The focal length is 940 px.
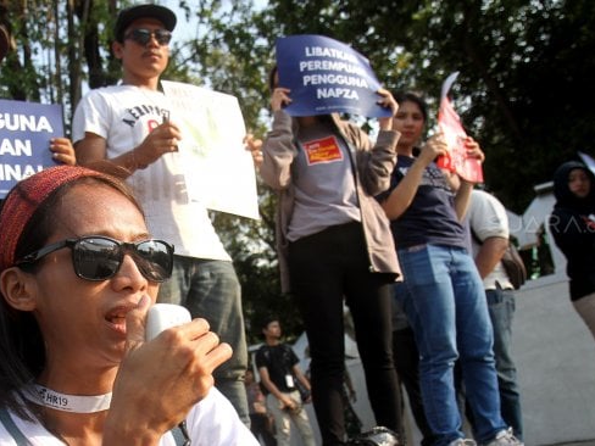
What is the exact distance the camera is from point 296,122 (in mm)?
4930

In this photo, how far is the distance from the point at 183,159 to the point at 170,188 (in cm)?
14

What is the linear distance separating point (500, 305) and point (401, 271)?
1.43 meters

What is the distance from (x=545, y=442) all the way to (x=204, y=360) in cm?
790

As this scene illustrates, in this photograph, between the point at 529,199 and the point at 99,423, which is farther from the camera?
the point at 529,199

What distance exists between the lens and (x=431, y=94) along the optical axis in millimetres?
19646

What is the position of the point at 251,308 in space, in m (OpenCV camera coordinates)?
(-1.70, 3.20, 34.90)

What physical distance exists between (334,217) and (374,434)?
42.5 inches

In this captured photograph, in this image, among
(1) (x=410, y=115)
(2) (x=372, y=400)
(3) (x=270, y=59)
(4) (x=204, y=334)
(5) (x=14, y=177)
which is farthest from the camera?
(3) (x=270, y=59)

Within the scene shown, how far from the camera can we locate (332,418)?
4.26 meters

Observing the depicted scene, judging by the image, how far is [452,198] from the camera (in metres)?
5.31

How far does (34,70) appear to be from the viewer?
1298 centimetres

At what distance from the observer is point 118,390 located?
1.52 metres

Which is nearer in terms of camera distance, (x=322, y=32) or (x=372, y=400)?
(x=372, y=400)

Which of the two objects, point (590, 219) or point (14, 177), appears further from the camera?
point (590, 219)

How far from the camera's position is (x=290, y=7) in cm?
1868

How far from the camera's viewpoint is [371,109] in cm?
507

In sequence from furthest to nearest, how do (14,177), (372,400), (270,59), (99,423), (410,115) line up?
(270,59), (410,115), (372,400), (14,177), (99,423)

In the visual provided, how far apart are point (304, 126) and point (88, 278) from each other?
3190 millimetres

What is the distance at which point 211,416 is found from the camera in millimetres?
1860

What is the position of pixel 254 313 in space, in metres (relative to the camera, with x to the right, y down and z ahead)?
(-1.61, 3.37, 34.78)

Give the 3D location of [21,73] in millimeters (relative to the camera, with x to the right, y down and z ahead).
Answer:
(-3747, -2028, 12584)

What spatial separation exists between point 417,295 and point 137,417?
3.25 meters
